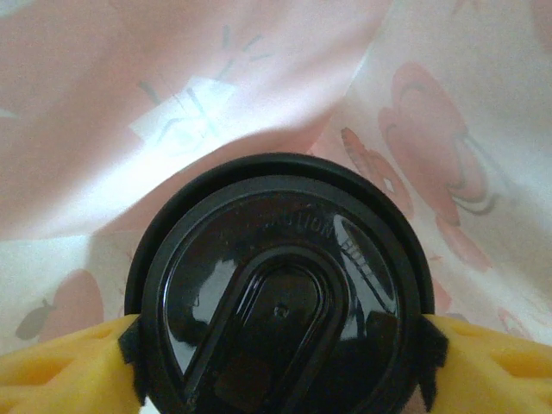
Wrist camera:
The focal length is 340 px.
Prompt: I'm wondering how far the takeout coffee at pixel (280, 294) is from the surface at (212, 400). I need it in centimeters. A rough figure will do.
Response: 3 centimeters

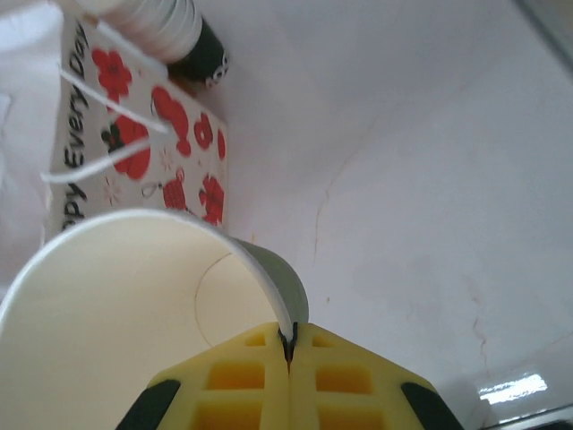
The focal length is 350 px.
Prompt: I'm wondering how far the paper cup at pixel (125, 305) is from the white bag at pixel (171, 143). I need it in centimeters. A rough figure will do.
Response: 26 centimeters

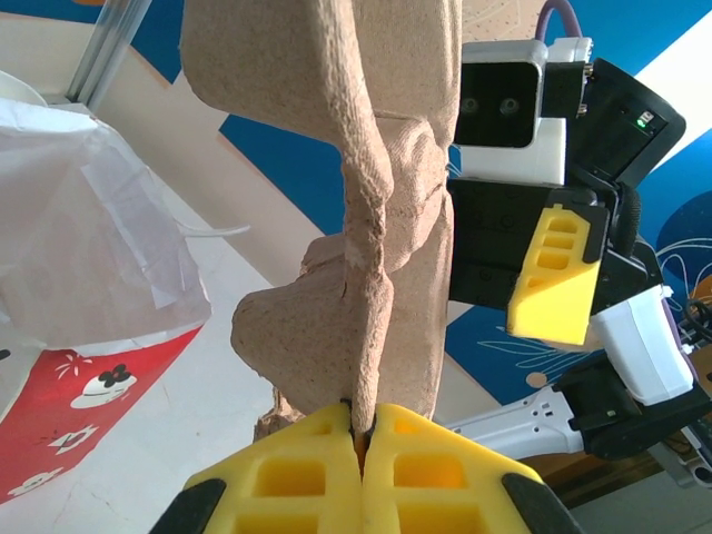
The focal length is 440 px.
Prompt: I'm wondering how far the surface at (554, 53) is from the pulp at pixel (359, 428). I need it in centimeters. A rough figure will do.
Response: 19 centimeters

